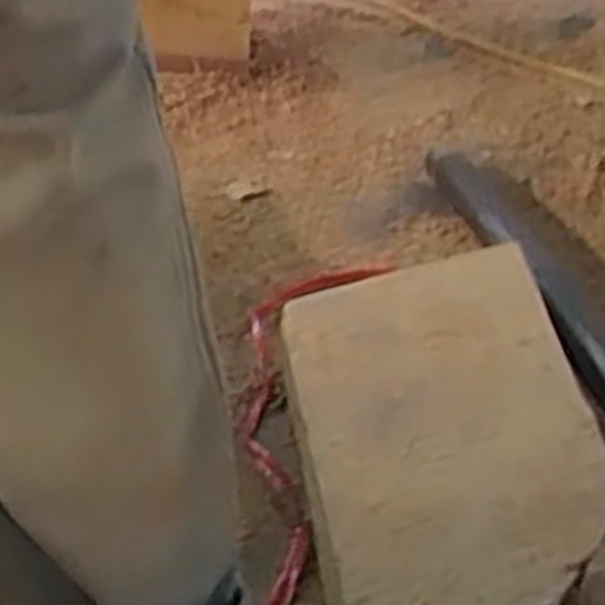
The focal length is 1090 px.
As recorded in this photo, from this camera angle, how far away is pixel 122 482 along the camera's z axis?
45.6cm

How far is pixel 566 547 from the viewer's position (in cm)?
60.2

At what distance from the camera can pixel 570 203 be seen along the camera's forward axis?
1.094 meters

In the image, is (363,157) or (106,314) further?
(363,157)

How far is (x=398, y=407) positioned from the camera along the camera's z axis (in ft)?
2.287

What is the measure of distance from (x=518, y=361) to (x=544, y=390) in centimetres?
3.3

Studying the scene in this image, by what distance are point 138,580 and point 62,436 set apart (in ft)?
0.237

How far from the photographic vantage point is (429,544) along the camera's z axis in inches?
24.01

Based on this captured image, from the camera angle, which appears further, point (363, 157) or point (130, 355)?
point (363, 157)

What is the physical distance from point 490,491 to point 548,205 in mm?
503

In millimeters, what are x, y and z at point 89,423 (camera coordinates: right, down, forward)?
(-89, 51, 450)

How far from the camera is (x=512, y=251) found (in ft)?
2.809

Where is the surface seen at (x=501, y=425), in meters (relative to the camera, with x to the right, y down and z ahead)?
(0.124, 0.077, 0.691)

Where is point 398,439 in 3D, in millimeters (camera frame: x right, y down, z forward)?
(58, 84, 670)

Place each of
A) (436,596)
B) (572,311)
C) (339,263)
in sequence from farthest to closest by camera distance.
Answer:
(339,263) → (572,311) → (436,596)

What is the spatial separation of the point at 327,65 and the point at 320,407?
0.811m

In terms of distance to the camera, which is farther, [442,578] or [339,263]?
[339,263]

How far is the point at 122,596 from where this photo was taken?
47.2cm

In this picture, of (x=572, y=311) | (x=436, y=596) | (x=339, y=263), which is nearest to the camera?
(x=436, y=596)

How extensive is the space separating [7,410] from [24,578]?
126 mm

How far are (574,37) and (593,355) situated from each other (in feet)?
2.633

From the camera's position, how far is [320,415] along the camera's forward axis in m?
0.699

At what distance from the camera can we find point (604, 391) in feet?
2.420
